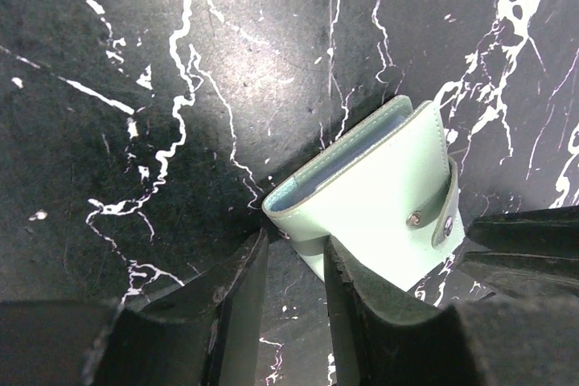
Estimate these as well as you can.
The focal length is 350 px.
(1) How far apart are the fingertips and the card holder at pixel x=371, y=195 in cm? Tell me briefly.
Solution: Around 3.8 cm to the card holder.
